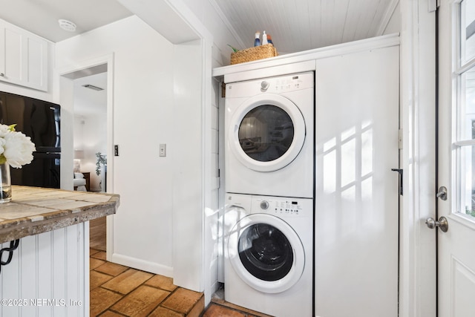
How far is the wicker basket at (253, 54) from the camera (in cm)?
167.7
